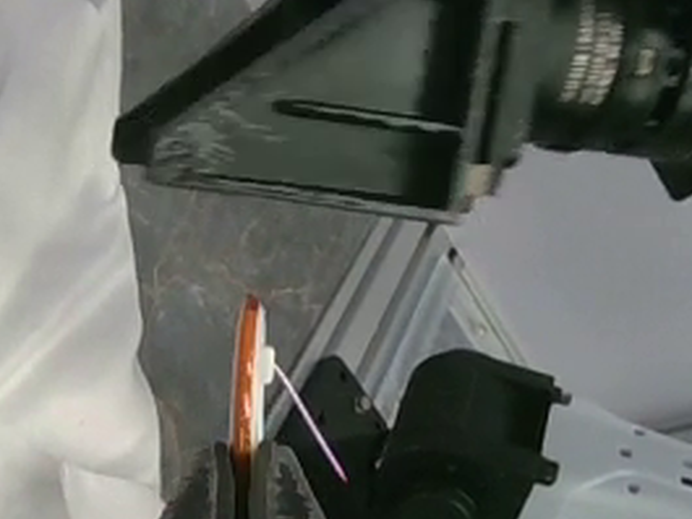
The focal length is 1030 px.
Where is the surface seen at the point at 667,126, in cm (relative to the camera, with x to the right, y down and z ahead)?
(9.4, -3.9, 31.6)

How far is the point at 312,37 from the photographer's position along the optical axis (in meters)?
0.258

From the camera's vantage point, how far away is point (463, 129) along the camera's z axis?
0.269 m

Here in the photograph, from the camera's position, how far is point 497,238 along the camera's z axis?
80.0cm

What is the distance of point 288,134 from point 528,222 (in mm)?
544

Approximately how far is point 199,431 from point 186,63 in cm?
22.3

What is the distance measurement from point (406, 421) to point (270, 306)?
0.473ft

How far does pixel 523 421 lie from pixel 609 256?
338 mm

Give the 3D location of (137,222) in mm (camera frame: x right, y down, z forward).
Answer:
(-109, -19, 526)

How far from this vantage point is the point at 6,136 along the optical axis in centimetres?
44.0

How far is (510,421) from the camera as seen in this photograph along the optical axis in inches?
18.62

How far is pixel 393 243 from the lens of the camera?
73.7 centimetres

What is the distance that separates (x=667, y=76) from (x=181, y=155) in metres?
0.146

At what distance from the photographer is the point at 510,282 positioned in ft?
2.694

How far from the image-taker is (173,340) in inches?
20.51

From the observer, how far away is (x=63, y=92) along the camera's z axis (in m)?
0.461

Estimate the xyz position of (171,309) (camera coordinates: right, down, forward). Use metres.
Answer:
(-0.092, 0.026, 0.527)

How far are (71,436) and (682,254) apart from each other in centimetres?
50.2
